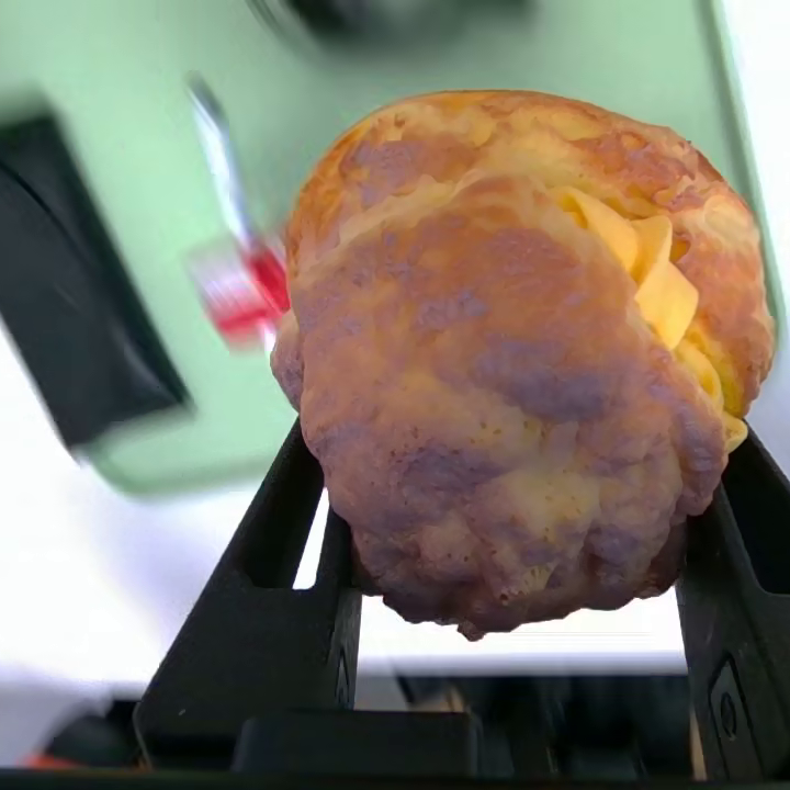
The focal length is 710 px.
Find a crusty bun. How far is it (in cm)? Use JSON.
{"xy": [520, 437], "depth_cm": 8.3}
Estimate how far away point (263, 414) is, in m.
0.372
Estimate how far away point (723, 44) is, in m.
0.234
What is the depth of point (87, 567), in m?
0.494
